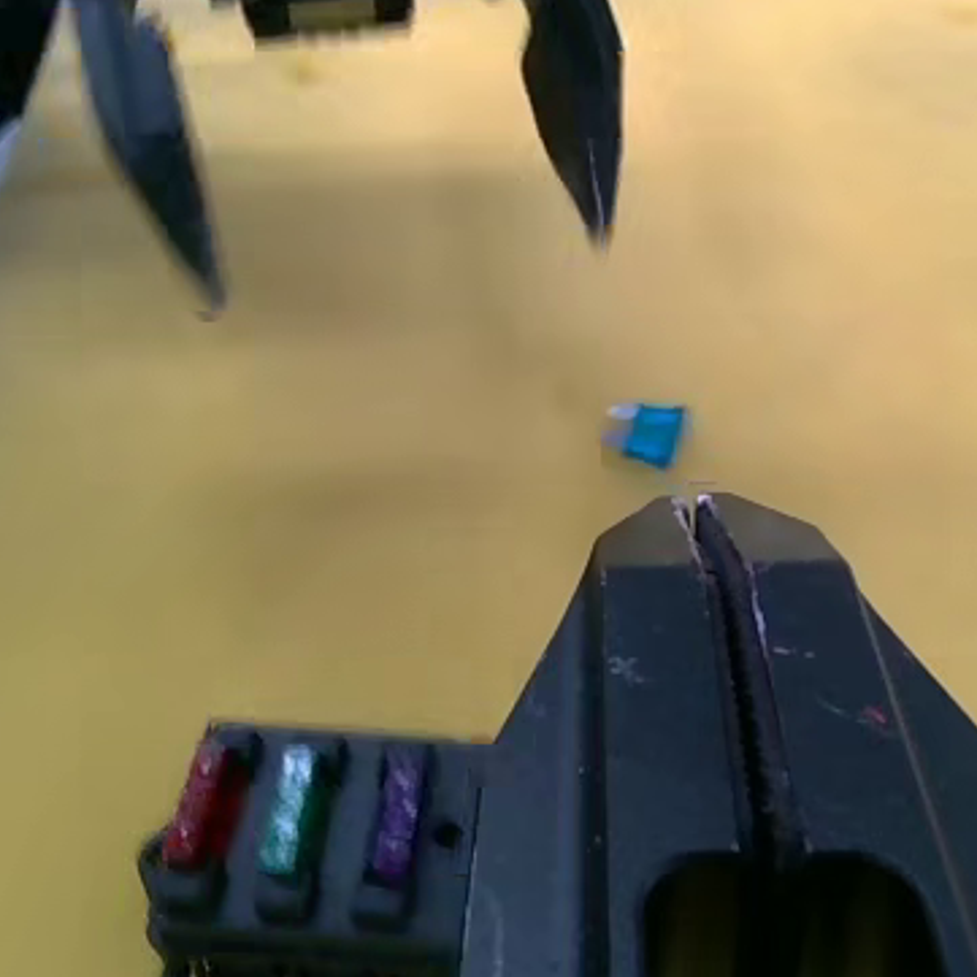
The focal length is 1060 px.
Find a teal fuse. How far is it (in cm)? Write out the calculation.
Pixel: (304, 780)
Opposite edges: (282, 878), (310, 751)
Span in the image = √((310 − 282)² + (878 − 751)²) = 130 px
Real span ≈ 2.0 cm
Distance from the camera = focal length × real span / span in the image = 1060 × 2.0 / 130 = 16.3 cm
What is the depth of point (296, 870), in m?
0.16
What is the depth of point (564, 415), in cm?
25.5
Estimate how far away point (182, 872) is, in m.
0.16
